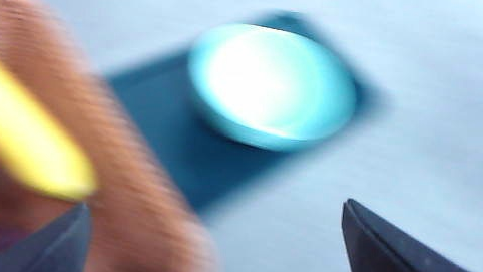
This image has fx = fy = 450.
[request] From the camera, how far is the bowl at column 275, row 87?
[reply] Roughly 43 cm.
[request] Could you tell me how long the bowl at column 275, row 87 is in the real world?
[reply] Roughly 18 cm.
